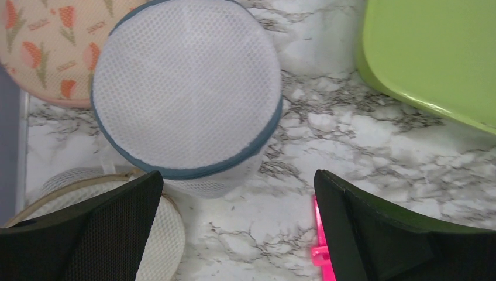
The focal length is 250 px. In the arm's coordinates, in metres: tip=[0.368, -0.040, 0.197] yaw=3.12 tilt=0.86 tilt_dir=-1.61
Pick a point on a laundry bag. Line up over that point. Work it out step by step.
Laundry bag: at (186, 99)
Where the gripper would land: (239, 166)
Error right in the picture ~ -0.045 m
Error up in the picture ~ 0.056 m
Picture right, in the arm's axes = (cos(yaw), sin(yaw)) = (cos(3.12), sin(3.12)) = (-1.000, 0.022)
Picture up, in the arm's axes = (-sin(yaw), cos(yaw)) = (-0.022, -1.000)
Move = error right * picture right + error up * picture up = -0.045 * (-1.000, 0.022) + 0.056 * (-0.022, -1.000) = (0.044, -0.057) m
Target = tip + move = (0.368, -0.040) + (0.044, -0.057) = (0.412, -0.097) m
Length of the move = sqrt(0.044**2 + (-0.057)**2) = 0.072 m
Already lined up (within 0.02 m)? 0.072 >= 0.02, so no
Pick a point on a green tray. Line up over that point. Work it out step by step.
Green tray: at (426, 50)
Where the gripper would land: (239, 166)
Error right in the picture ~ 0.242 m
Error up in the picture ~ 0.137 m
Picture right, in the arm's axes = (cos(yaw), sin(yaw)) = (cos(3.12), sin(3.12)) = (-1.000, 0.022)
Picture up, in the arm's axes = (-sin(yaw), cos(yaw)) = (-0.022, -1.000)
Move = error right * picture right + error up * picture up = 0.242 * (-1.000, 0.022) + 0.137 * (-0.022, -1.000) = (-0.245, -0.132) m
Target = tip + move = (0.368, -0.040) + (-0.245, -0.132) = (0.123, -0.172) m
Length of the move = sqrt((-0.245)**2 + (-0.132)**2) = 0.278 m
Already lined up (within 0.02 m)? 0.278 >= 0.02, so no
